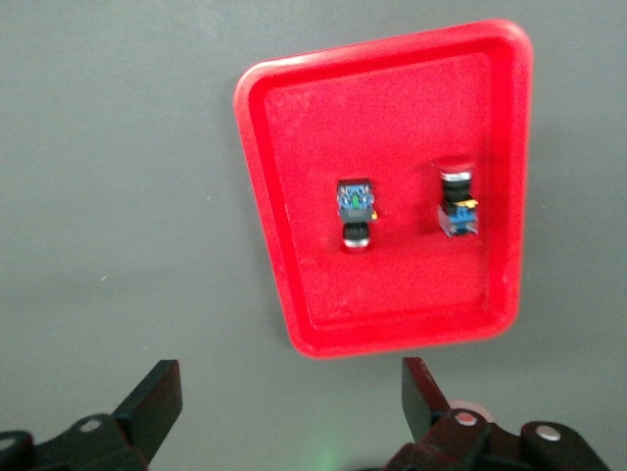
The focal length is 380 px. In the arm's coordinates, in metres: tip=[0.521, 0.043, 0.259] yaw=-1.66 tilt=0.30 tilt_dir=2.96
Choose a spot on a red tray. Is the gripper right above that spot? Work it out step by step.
Red tray: at (384, 110)
Spot straight below the gripper: (312, 204)
Gap right in the image ≈ 0.073 m
Gap up in the image ≈ 0.096 m
Image right, in the arm's axes = (cos(yaw), sin(yaw)) = (cos(-1.66), sin(-1.66)) = (-0.089, -0.996)
Image up, in the arm's axes = (-sin(yaw), cos(yaw)) = (0.996, -0.089)
Move = gap right * image right + gap up * image up = 0.073 * (-0.089, -0.996) + 0.096 * (0.996, -0.089) = (0.089, -0.081) m
New position = tip + move = (0.521, 0.043) + (0.089, -0.081) = (0.610, -0.038) m
Distance to move = sqrt(0.089^2 + (-0.081)^2) = 0.120 m
Lined up (within 0.02 m)? 0.120 >= 0.02, so no
